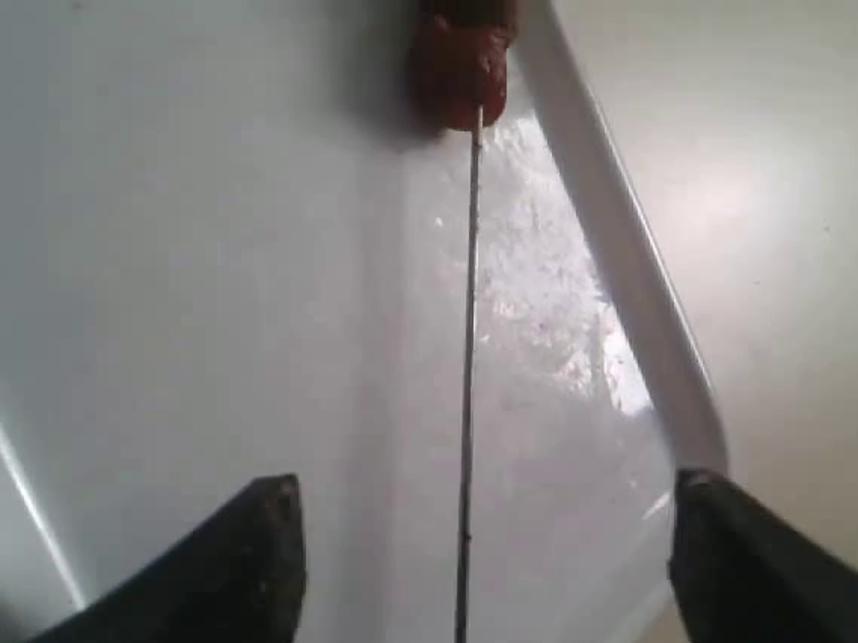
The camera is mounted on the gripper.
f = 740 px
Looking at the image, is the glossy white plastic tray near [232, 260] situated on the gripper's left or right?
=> left
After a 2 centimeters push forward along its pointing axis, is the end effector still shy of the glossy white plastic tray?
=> yes
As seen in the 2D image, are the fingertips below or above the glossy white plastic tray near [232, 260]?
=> below
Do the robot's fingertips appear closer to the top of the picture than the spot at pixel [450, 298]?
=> no
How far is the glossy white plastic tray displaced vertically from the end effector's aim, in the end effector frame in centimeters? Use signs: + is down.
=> -3.1
